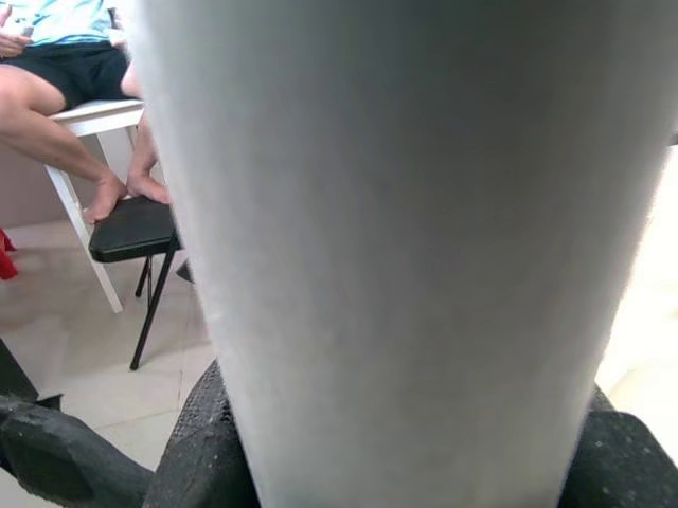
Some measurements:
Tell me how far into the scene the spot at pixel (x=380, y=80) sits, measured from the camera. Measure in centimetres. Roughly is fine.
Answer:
Estimated at 4 cm.
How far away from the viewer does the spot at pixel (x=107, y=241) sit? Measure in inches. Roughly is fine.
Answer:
The depth is 36 in.
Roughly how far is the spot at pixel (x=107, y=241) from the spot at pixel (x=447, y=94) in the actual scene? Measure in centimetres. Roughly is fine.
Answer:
The distance is about 101 cm.
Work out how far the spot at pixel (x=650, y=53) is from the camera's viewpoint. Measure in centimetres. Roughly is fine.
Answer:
About 4 cm from the camera.
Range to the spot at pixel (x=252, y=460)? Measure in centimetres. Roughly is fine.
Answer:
It's 6 cm away.
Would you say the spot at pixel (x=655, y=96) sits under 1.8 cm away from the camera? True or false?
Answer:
False.
